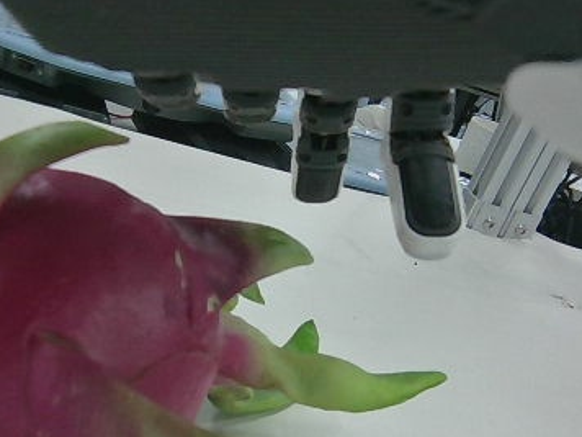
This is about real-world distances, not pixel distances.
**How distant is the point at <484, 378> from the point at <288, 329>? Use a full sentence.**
Measured point to point, the point at <288, 329> and the point at <484, 378> are 114mm apart.

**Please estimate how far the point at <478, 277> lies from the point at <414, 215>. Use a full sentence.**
As the crow flies, the point at <478, 277> to the point at <414, 215> is 376mm.

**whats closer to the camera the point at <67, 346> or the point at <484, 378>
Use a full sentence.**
Depth-wise, of the point at <67, 346> and the point at <484, 378>, the nearer is the point at <67, 346>.

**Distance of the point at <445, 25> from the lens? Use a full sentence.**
Relative to the camera, the point at <445, 25> sits at a depth of 85mm.

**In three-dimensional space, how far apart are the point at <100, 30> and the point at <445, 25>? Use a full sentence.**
Between the point at <100, 30> and the point at <445, 25>, the distance is 39mm.

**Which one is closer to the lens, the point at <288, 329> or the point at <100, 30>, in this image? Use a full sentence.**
Looking at the point at <288, 329> and the point at <100, 30>, the camera sits closer to the point at <100, 30>.

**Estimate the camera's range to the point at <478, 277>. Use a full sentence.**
Relative to the camera, the point at <478, 277> sits at a depth of 545mm.

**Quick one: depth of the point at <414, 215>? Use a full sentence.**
The point at <414, 215> has a depth from the camera of 186mm.

